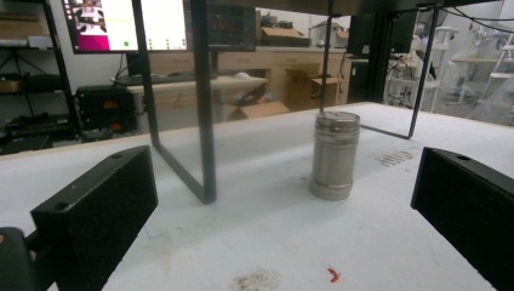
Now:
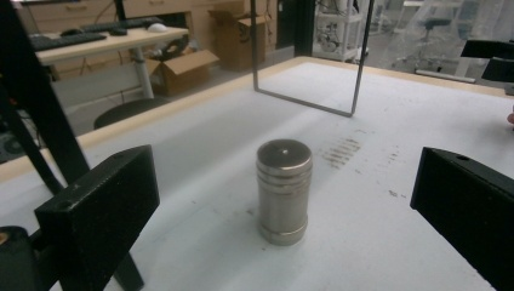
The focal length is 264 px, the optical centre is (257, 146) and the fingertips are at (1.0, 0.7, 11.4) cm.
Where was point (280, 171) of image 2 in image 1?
[334, 122]
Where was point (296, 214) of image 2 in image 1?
[343, 167]
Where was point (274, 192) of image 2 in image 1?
[326, 142]
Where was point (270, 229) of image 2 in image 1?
[320, 182]
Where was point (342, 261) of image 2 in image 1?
[380, 216]
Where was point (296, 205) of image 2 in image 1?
[344, 159]
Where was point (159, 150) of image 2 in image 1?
[235, 140]
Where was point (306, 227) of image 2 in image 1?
[350, 189]
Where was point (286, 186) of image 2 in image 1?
[337, 137]
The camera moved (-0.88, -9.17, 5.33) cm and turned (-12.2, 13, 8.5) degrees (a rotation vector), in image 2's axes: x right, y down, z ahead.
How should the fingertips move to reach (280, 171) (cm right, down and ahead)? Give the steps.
Same point in image 1: (334, 122)
Lens distortion: small
Without the rotation = (334, 122) rotated by (12.2, -13, -8.5) degrees = (266, 58)
Shift in y = 58 - 171 = -113 px
Pixels from centre = 58 - 146 = -88 px
Depth = (focal length × move down - pixels from centre × move ahead) / shift = (264 × (-9.17) - (-88) × 5.33) / (-113) = (-2420.88 - (-469.04)) / (-113) = -1951.84 / (-113) = 17.3 cm
Right of the camera = (x - centre x) × depth / focal length = (280 - 257) × 17.3 / 264 = 1.5 cm
Down from the camera = (y - centre y) × depth / focal length = (171 - 146) × 17.3 / 264 = 1.6 cm
From the fingertips = (right, down, depth) - fingertips = (1.5, 1.6, 17.3) - (1.0, 0.7, 11.4) = (0.5, 0.9, 5.9) cm
Is that point where the fingertips would close? no
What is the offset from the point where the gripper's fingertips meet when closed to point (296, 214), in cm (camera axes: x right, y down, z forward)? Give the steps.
Same point in image 1: (343, 167)
Lens distortion: small
Without the rotation = (343, 167) rotated by (12.2, -13, -8.5) degrees = (279, 103)
Shift in y = 103 - 214 = -111 px
Pixels from centre = 103 - 146 = -43 px
Depth = (focal length × move down - pixels from centre × move ahead) / shift = (264 × (-9.17) - (-43) × 5.33) / (-111) = (-2420.88 - (-229.19)) / (-111) = -2191.69 / (-111) = 19.7 cm
Right of the camera = (x - centre x) × depth / focal length = (296 - 257) × 19.7 / 264 = 2.9 cm
Down from the camera = (y - centre y) × depth / focal length = (214 - 146) × 19.7 / 264 = 5.1 cm
From the fingertips = (right, down, depth) - fingertips = (2.9, 5.1, 19.7) - (1.0, 0.7, 11.4) = (1.9, 4.4, 8.3) cm
Is that point where the fingertips would close? no
